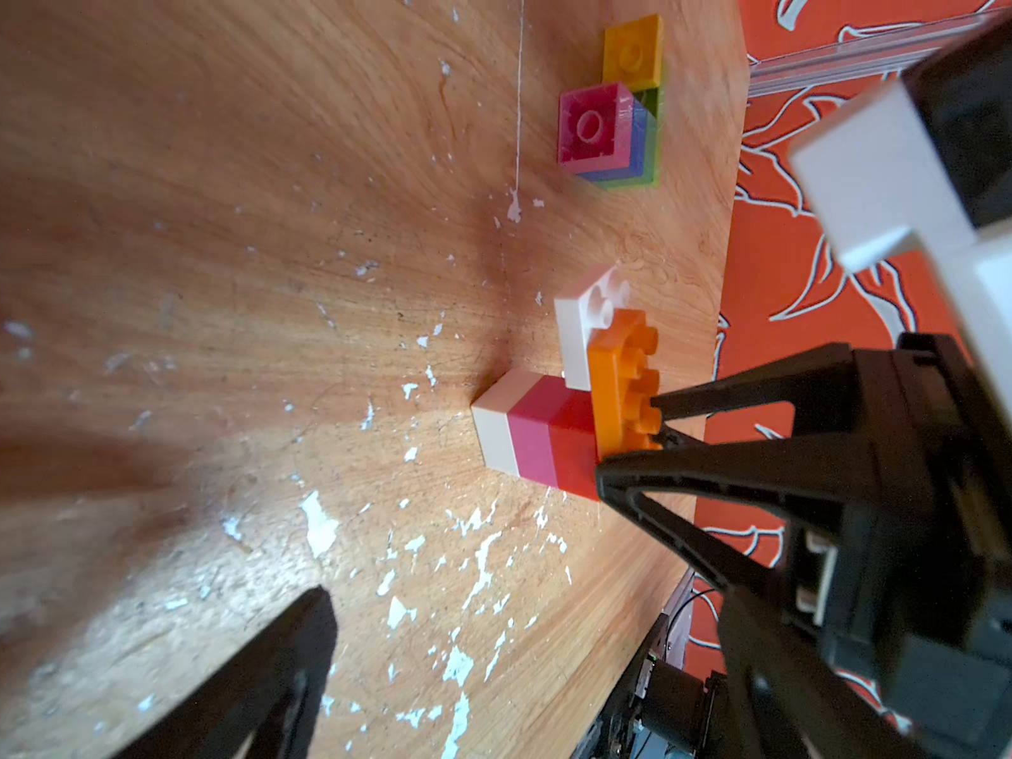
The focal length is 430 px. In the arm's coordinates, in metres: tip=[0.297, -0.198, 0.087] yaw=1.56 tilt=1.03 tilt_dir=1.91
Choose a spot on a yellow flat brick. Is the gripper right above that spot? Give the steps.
Yellow flat brick: pixel (634, 54)
Spot straight below the gripper: (335, 519)
Gap right in the image ~ 0.181 m
Gap up in the image ~ 0.186 m
Image right, in the arm's axes = (cos(yaw), sin(yaw)) = (cos(1.56), sin(1.56)) = (0.011, 1.000)
Image up, in the arm's axes = (-sin(yaw), cos(yaw)) = (-1.000, 0.011)
Move = gap right * image right + gap up * image up = 0.181 * (0.011, 1.000) + 0.186 * (-1.000, 0.011) = (-0.184, 0.183) m
Target = tip + move = (0.297, -0.198) + (-0.184, 0.183) = (0.113, -0.015) m
Length of the move = sqrt((-0.184)**2 + 0.183**2) = 0.260 m
Lined up (within 0.02 m)? 0.260 >= 0.02, so no
